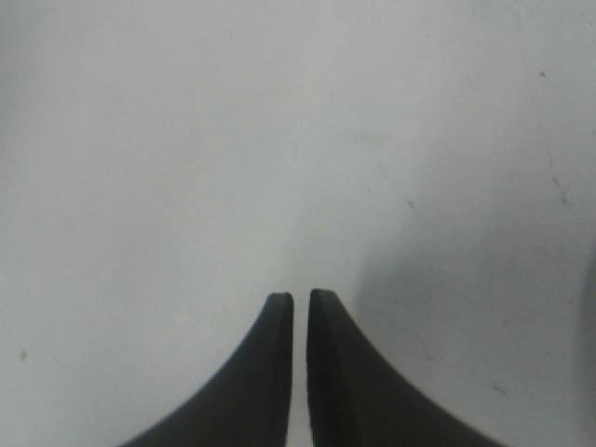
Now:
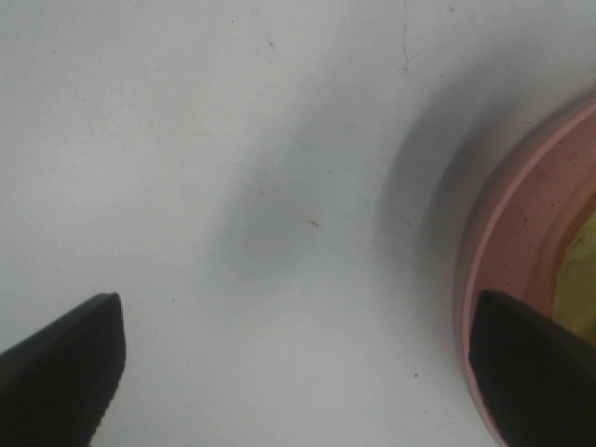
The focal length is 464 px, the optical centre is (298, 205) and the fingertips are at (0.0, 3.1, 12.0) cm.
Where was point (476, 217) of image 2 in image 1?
out of view
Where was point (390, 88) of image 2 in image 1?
[552, 222]
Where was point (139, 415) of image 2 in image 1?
out of view
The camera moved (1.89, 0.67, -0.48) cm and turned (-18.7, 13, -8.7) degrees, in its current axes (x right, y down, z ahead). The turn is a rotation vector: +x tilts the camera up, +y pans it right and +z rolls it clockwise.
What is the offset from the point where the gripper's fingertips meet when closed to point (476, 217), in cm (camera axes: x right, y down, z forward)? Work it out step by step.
In image 1: out of view, so can't triangulate
Estimated depth ≈ 21.9 cm
Right of the camera = (x - centre x) × depth / focal length = (476 - 298) × 21.9 / 464 = 8.4 cm
Down from the camera = (y - centre y) × depth / focal length = (217 - 205) × 21.9 / 464 = 0.6 cm
From the fingertips = (right, down, depth) - fingertips = (8.4, 0.6, 21.9) - (0.0, 3.1, 12.0) = (8.4, -2.5, 9.9) cm
Would closing now pinch that exact spot? no
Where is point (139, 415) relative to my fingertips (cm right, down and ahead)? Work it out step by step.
In image 1: out of view, so can't triangulate
Estimated depth ≈ 22.9 cm
Right of the camera ≈ -7.7 cm
Down from the camera ≈ 10.3 cm
From the fingertips = (right, down, depth) - fingertips = (-7.7, 10.3, 22.9) - (0.0, 3.1, 12.0) = (-7.7, 7.2, 10.9) cm
Would closing now pinch that exact spot? no
